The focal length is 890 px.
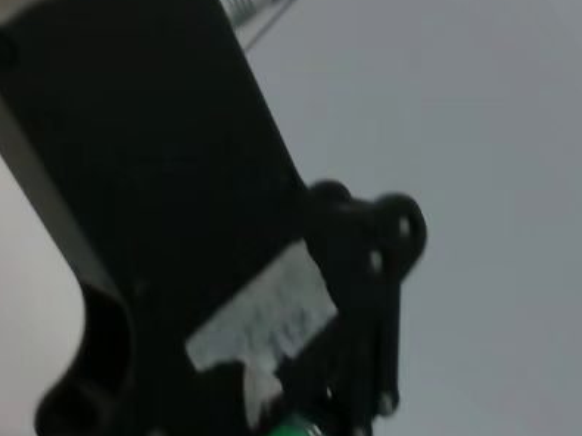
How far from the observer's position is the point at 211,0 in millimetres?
123

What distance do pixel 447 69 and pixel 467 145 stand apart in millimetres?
36

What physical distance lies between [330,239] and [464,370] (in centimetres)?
28.7

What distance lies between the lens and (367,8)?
432mm

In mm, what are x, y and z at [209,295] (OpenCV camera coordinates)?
(-12, 11, 130)

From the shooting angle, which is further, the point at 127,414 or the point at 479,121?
the point at 479,121

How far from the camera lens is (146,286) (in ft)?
0.410

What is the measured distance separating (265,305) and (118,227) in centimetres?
2.7

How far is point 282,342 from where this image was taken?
0.138 metres

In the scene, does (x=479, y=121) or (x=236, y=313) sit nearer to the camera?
(x=236, y=313)

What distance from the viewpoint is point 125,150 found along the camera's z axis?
12.0 cm

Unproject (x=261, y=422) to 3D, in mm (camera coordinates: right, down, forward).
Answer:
(-5, 32, 139)

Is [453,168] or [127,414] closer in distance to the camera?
[127,414]

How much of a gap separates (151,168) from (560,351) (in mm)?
307

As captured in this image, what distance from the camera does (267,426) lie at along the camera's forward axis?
5.52 inches

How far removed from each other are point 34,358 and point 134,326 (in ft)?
0.665

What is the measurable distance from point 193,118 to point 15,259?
222 mm

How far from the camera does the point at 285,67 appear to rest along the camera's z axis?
0.454m

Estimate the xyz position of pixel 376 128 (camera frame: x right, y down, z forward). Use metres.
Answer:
(0.041, -0.043, 0.431)

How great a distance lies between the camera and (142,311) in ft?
0.412

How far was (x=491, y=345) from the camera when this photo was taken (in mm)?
405
